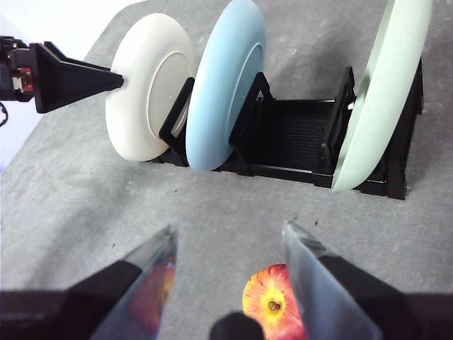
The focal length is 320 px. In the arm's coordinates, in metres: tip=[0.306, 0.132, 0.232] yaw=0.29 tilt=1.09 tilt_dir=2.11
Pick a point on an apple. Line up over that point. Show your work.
Apple: at (270, 302)
Going straight down, the gripper lands at: (330, 334)
Offset right in the image ≈ -0.036 m
Offset up in the image ≈ 0.015 m
Image right, in the arm's axes = (cos(yaw), sin(yaw)) = (cos(0.29), sin(0.29)) = (0.958, 0.286)
Image up, in the arm's axes = (-sin(yaw), cos(yaw)) = (-0.286, 0.958)
Move = offset right * image right + offset up * image up = -0.036 * (0.958, 0.286) + 0.015 * (-0.286, 0.958) = (-0.039, 0.004) m
Target = tip + move = (0.306, 0.132) + (-0.039, 0.004) = (0.267, 0.136) m
Length of the move = sqrt((-0.039)^2 + 0.004^2) = 0.039 m
Lined up to begin with (within 0.02 m)? 0.039 >= 0.02, so no
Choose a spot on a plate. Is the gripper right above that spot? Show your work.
Plate: at (154, 60)
Going straight down, the gripper lands at: (330, 334)
Offset right in the image ≈ -0.127 m
Offset up in the image ≈ 0.273 m
Image right, in the arm's axes = (cos(yaw), sin(yaw)) = (cos(0.29), sin(0.29)) = (0.958, 0.286)
Image up, in the arm's axes = (-sin(yaw), cos(yaw)) = (-0.286, 0.958)
Move = offset right * image right + offset up * image up = -0.127 * (0.958, 0.286) + 0.273 * (-0.286, 0.958) = (-0.200, 0.225) m
Target = tip + move = (0.306, 0.132) + (-0.200, 0.225) = (0.106, 0.357) m
Length of the move = sqrt((-0.200)^2 + 0.225^2) = 0.301 m
Lined up (within 0.02 m)? 0.301 >= 0.02, so no
